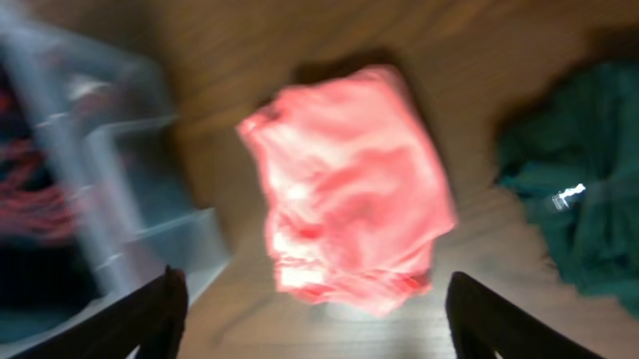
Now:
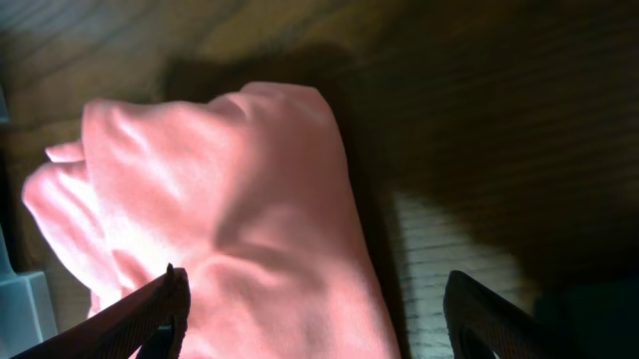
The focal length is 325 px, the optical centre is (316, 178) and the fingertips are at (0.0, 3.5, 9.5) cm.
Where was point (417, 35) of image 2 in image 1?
[431, 35]
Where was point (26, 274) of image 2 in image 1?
[204, 209]
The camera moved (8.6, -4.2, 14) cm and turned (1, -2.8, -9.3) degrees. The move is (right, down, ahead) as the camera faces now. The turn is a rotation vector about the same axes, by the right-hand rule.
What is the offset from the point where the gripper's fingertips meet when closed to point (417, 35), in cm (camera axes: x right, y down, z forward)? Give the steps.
Same point in image 1: (431, 35)
Lens distortion: small
Corrected for the turn = (431, 35) rotated by (-1, 2.8, 9.3) degrees = (470, 61)
Parallax in x = 470 - 417 = 53 px
Pixels from centre = 470 - 316 = 154 px
Depth = (focal length * move right - pixels from centre * move ahead) / parallax = (325 * 8.6 - 154 * 14) / 53 = (2795 - 2156) / 53 = 639 / 53 = 12.1 cm
Right of the camera = (x - centre x) * depth / focal length = (417 - 316) * 12.1 / 325 = 3.8 cm
Down from the camera = (y - centre y) * depth / focal length = (35 - 178) * 12.1 / 325 = -5.3 cm
Offset = (right, down, depth) - fingertips = (3.8, -5.3, 12.1) - (0.0, 3.5, 9.5) = (3.8, -8.8, 2.6) cm
Between the fingers? no
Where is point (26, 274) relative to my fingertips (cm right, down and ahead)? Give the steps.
Same point in image 1: (204, 209)
Lens distortion: small
Corrected for the turn = (204, 209) rotated by (-1, 2.8, 9.3) degrees = (217, 197)
Parallax in x = 217 - 26 = 191 px
Pixels from centre = 217 - 316 = -99 px
Depth = (focal length * move right - pixels from centre * move ahead) / parallax = (325 * 8.6 - (-99) * 14) / 191 = (2795 - (-1386)) / 191 = 4181 / 191 = 21.9 cm
Right of the camera ≈ -19.8 cm
Down from the camera ≈ 6.6 cm
Offset = (right, down, depth) - fingertips = (-19.8, 6.6, 21.9) - (0.0, 3.5, 9.5) = (-19.8, 3.1, 12.4) cm
Between the fingers? no
